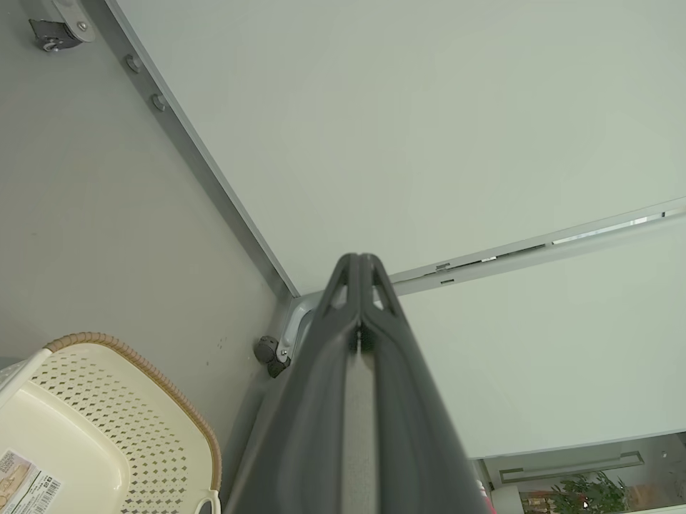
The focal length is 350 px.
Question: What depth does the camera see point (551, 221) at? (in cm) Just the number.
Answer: 78.7

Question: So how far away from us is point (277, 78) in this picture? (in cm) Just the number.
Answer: 66.1

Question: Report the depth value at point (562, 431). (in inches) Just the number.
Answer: 50.1

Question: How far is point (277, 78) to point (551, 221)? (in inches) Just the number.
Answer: 26.3

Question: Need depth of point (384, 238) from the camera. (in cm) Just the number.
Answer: 85.5

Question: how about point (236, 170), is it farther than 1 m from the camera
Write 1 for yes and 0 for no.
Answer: 0

